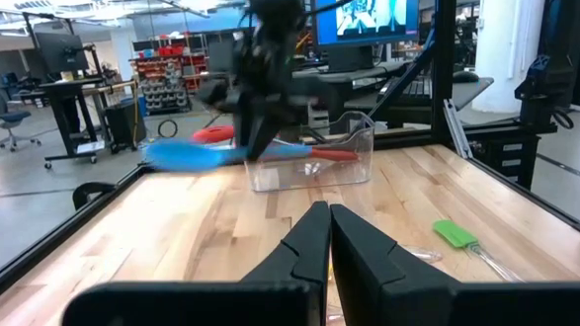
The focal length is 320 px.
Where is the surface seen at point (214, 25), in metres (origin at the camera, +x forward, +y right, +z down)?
(4.684, -1.099, -2.023)

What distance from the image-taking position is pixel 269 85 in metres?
0.373

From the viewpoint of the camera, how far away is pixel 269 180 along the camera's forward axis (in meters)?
0.569

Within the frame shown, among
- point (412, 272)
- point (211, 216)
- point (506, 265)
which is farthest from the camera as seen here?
point (211, 216)

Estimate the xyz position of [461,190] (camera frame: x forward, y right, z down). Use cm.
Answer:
(51.3, 28.1, 4.4)

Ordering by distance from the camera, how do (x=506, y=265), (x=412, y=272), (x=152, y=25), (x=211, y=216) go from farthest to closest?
(x=152, y=25), (x=211, y=216), (x=506, y=265), (x=412, y=272)

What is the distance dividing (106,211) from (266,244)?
0.320 metres

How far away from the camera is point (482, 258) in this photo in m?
0.364

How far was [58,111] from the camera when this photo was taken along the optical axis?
3.459 metres

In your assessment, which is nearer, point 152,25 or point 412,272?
point 412,272

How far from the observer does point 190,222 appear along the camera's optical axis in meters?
0.498

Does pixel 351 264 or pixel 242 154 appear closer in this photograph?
pixel 351 264

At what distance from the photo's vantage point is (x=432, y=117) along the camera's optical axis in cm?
72.8

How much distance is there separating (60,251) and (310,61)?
34.98 inches

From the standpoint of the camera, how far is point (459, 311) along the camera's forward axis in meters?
0.035

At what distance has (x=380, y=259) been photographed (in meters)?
0.066

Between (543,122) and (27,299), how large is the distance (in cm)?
101.4

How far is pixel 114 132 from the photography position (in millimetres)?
3669

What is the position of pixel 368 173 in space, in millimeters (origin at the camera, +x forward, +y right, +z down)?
(577, 142, 19)

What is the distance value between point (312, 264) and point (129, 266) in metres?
0.427

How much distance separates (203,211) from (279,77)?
270mm

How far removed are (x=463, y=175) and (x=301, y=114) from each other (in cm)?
34.8

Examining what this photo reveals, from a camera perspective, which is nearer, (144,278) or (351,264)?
(351,264)
